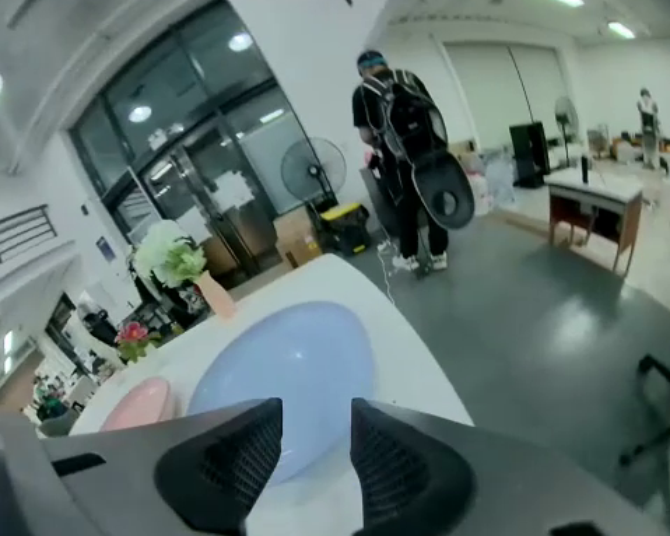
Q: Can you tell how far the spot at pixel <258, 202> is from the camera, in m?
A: roughly 3.34 meters
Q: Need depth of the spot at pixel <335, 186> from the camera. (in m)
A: roughly 3.16 meters
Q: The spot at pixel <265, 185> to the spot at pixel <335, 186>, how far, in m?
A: roughly 1.13 meters
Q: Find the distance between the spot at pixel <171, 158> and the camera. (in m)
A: roughly 2.81 meters
